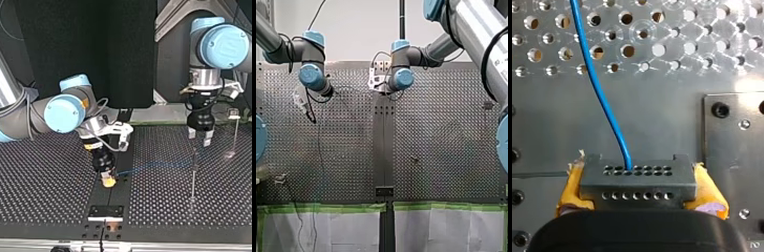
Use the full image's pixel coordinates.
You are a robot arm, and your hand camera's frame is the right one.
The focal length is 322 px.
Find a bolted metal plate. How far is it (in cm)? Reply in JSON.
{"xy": [743, 160], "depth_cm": 21.2}
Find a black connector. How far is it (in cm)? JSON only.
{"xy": [636, 180], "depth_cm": 11.5}
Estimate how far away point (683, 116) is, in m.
0.212
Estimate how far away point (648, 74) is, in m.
0.209
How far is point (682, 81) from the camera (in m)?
0.209
